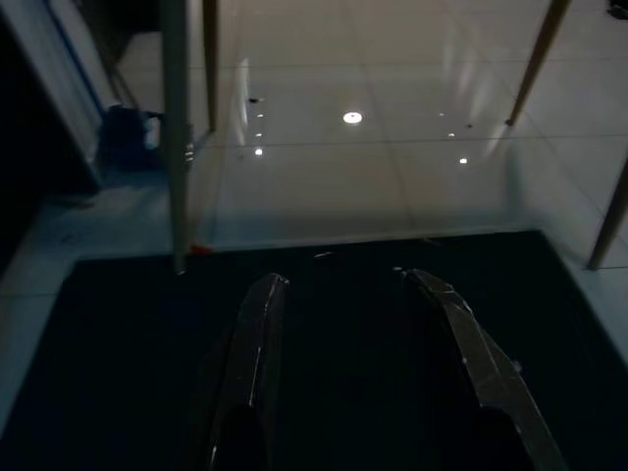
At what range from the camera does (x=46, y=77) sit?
93.3 centimetres

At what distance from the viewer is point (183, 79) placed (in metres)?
0.692

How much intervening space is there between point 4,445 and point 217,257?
0.534 m

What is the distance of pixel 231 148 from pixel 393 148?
20.60 inches

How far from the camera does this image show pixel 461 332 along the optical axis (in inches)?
3.07

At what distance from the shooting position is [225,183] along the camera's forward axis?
117.9 cm

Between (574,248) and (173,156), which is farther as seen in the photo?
(574,248)

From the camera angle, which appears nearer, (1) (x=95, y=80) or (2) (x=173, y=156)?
(2) (x=173, y=156)

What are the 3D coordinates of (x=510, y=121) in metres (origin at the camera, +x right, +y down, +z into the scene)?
(0.663, -0.396, 1.395)

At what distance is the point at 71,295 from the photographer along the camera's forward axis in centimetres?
92.5

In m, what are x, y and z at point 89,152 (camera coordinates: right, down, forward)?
(-0.637, -0.228, 1.103)

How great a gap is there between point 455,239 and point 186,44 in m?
0.773

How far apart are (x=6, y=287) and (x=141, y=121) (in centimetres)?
56.1

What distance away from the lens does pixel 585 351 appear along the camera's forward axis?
874mm

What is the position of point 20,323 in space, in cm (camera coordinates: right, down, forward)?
(-66.5, 19.6, 88.3)

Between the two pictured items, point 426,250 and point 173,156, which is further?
point 426,250

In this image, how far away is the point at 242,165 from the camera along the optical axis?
1231 millimetres

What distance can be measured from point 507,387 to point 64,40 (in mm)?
1256

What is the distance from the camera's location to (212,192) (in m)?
1.153

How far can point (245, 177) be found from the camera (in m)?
1.200

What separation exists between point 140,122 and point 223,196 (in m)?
0.340
